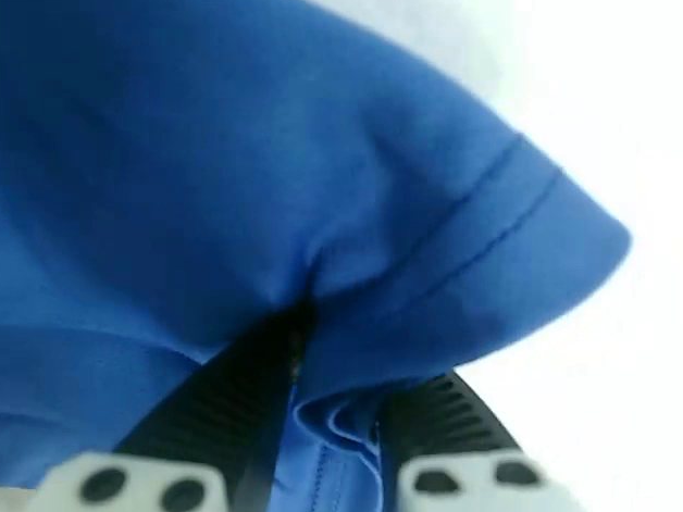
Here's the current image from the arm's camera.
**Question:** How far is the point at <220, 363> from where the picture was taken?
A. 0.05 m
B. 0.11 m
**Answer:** B. 0.11 m

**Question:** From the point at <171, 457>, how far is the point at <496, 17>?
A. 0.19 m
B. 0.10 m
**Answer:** B. 0.10 m

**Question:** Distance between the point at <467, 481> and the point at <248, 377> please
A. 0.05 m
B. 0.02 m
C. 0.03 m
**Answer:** A. 0.05 m

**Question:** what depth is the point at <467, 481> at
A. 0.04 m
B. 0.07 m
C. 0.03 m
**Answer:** B. 0.07 m

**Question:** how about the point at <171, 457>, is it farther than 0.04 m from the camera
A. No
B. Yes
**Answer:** B. Yes

